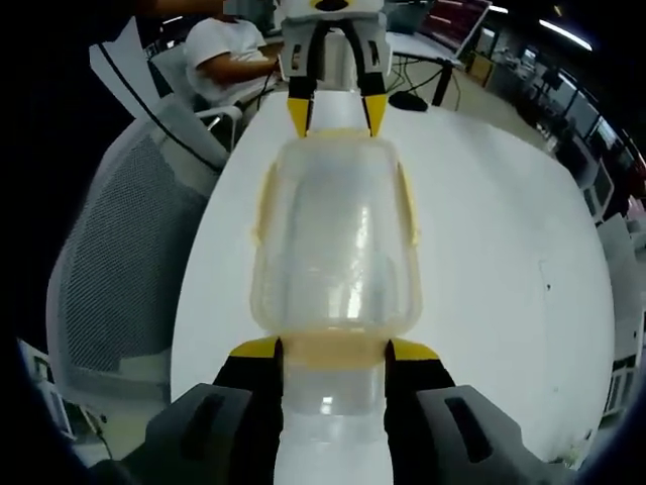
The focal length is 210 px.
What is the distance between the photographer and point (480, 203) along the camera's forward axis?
0.291 m

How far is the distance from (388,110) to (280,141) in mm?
257

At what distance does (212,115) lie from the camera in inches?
22.06

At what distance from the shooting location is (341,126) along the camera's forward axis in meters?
0.363

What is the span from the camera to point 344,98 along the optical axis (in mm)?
423

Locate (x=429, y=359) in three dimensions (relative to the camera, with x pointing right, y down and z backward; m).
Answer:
(0.043, 0.050, -0.077)

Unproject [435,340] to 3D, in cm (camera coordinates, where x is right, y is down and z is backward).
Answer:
(11.7, 10.7, -20.4)

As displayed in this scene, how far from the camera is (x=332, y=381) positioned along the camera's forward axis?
7.39 inches

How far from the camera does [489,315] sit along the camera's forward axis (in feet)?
0.697

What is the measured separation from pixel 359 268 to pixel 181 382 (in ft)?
0.845

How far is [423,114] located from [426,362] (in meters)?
0.521

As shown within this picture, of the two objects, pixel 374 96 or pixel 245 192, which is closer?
pixel 374 96

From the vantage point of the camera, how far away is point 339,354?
113 mm

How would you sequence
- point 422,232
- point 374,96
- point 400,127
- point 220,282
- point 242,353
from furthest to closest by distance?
1. point 400,127
2. point 422,232
3. point 220,282
4. point 374,96
5. point 242,353

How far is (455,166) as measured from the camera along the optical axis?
1.072 ft

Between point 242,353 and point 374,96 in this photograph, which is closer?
point 242,353

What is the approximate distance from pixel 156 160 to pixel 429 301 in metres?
0.424
